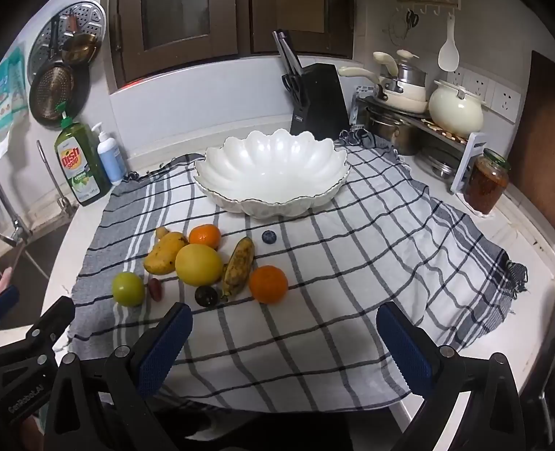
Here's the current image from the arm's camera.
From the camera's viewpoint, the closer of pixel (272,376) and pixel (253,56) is pixel (272,376).
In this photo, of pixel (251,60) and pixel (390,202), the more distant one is pixel (251,60).
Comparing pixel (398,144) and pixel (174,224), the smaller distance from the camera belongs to pixel (174,224).
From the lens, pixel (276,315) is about 24.9 cm away.
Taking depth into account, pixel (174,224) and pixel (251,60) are 47.7 cm apart.
